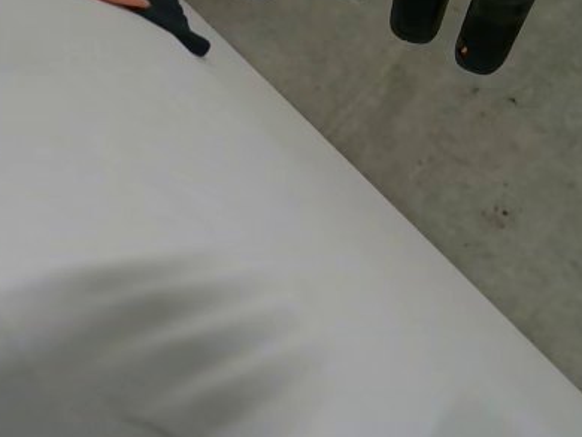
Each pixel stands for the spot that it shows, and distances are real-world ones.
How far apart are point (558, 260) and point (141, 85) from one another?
0.448 meters

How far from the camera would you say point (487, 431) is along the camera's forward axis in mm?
380

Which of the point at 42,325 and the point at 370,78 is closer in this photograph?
the point at 42,325

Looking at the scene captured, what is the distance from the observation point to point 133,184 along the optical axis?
1.039 ft

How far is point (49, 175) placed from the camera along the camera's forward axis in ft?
0.887

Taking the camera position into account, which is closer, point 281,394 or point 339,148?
point 281,394

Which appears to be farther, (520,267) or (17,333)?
(520,267)

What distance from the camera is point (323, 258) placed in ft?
1.362

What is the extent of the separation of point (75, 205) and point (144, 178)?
6.8 centimetres

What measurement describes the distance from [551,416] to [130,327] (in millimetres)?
388

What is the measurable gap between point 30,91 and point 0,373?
19.3 centimetres

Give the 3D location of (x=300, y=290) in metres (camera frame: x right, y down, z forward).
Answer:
(0.005, 0.043, 0.355)

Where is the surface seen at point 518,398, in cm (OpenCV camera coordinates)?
(17.2, 13.8, 46.8)

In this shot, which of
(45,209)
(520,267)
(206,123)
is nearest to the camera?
(45,209)

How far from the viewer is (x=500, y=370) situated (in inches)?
19.25

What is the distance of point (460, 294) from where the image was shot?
584 millimetres

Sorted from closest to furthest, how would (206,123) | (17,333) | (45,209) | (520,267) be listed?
(17,333)
(45,209)
(206,123)
(520,267)

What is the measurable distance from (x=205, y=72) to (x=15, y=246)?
1.304ft

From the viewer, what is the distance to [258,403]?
250mm

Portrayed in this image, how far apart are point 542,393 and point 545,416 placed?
4.9 centimetres

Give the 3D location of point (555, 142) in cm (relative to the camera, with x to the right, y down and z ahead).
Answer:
(26.6, -7.7, 61.6)

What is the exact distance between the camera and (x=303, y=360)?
29.9 centimetres

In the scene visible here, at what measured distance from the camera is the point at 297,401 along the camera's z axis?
27.0 cm
